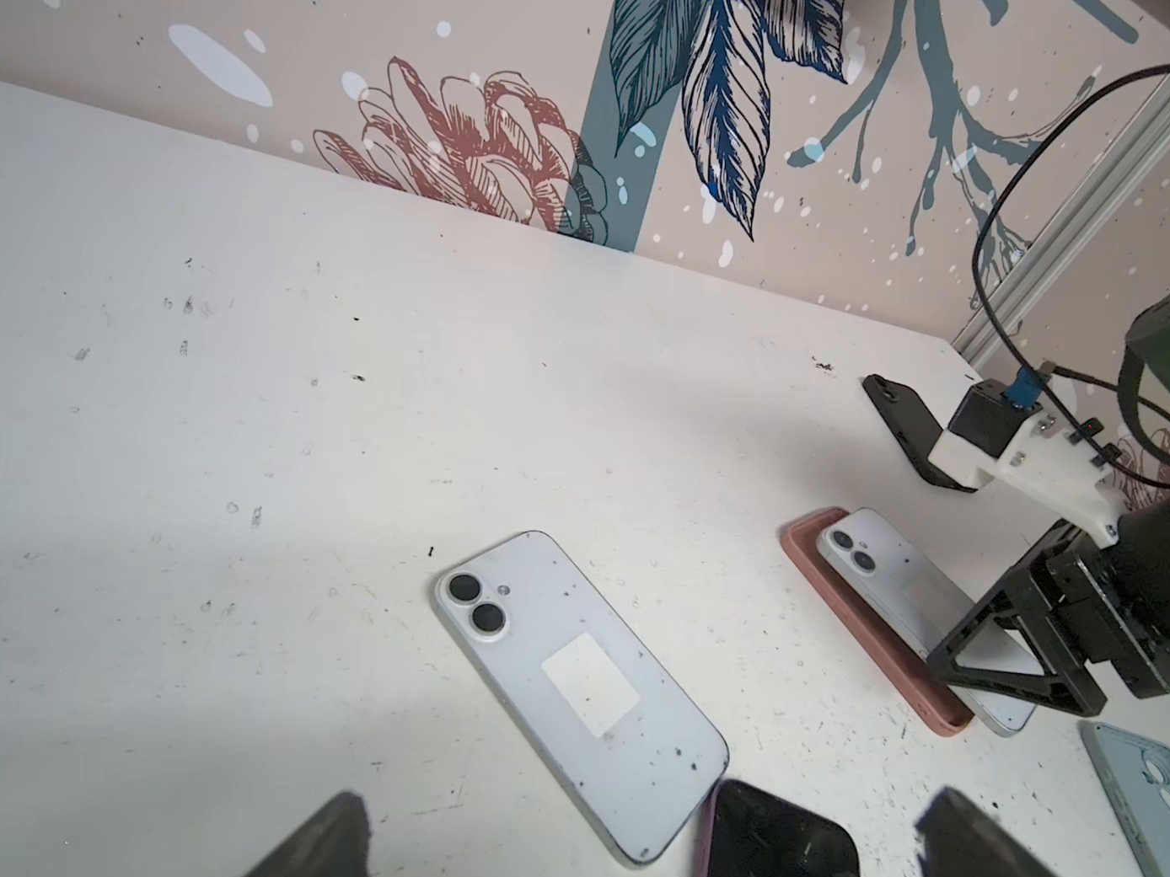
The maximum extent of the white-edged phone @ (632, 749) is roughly 14 cm.
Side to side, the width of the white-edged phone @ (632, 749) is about 7 cm.
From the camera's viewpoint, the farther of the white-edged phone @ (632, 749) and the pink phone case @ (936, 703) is the pink phone case.
